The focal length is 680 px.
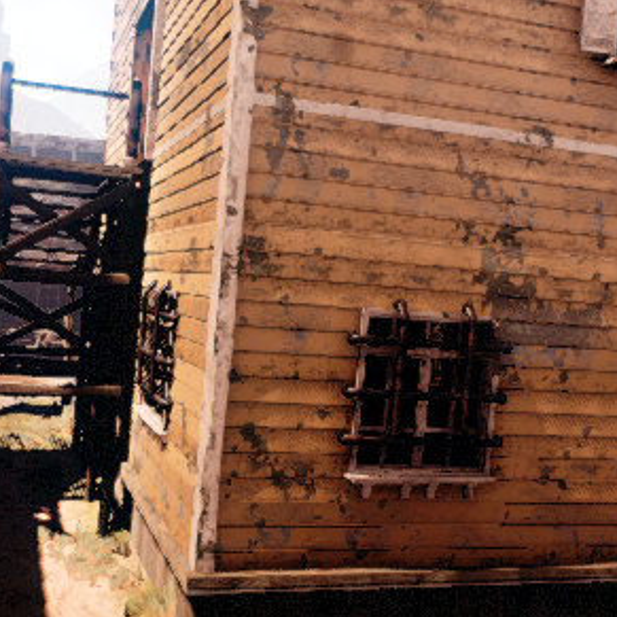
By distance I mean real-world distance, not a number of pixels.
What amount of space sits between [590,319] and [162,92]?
533 cm

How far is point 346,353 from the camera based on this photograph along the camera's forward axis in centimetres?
614

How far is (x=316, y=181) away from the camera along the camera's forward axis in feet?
19.5

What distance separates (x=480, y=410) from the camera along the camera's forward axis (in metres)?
6.83

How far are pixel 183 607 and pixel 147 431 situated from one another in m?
1.98

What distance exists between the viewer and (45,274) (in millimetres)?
7963

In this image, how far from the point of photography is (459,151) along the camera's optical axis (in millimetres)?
6519

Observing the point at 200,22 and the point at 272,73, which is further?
the point at 200,22

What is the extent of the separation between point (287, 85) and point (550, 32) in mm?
2668

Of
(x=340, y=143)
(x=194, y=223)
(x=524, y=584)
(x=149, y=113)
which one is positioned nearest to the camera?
(x=340, y=143)

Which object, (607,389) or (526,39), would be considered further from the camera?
(607,389)

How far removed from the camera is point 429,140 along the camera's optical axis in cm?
636

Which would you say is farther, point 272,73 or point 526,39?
point 526,39

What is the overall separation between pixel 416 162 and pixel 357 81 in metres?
0.89

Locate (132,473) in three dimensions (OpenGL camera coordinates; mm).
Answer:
(-2203, -2045, -8145)

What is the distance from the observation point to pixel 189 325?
6364mm

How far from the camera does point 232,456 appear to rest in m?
5.76

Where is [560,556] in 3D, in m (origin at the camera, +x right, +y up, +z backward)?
(2.32, -2.39, -7.26)

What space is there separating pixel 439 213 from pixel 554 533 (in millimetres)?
3314

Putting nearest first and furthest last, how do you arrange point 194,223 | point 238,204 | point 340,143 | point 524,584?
point 238,204
point 340,143
point 194,223
point 524,584

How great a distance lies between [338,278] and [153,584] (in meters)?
4.09

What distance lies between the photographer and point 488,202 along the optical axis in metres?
6.68

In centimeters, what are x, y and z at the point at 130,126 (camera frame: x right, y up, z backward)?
(-231, 235, -840)
